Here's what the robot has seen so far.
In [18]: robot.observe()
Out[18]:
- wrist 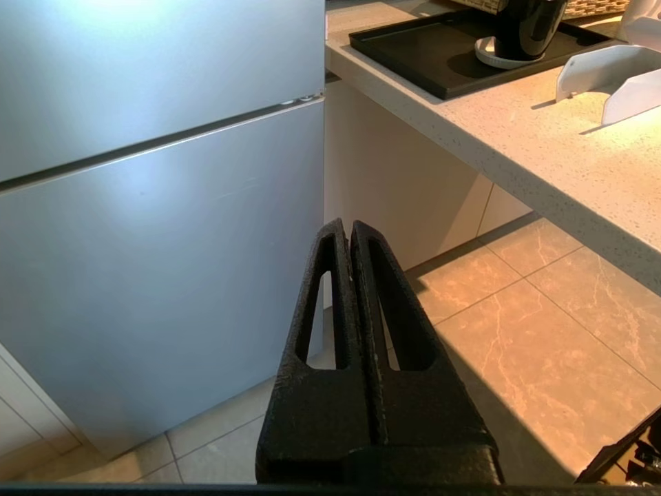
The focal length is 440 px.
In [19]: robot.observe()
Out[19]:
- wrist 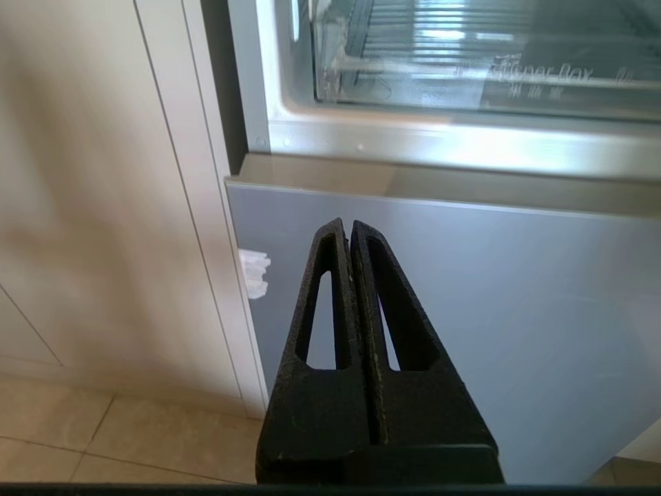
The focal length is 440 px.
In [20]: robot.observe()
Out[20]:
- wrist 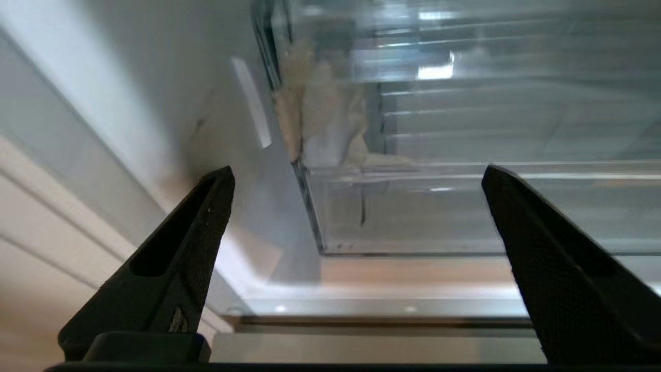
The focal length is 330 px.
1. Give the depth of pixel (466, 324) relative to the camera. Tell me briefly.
It's roughly 221 mm from the lens.
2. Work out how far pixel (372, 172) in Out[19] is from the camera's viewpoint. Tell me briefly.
About 488 mm from the camera.
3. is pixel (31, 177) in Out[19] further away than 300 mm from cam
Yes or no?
yes
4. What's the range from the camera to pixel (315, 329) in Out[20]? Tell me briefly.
About 228 mm from the camera.
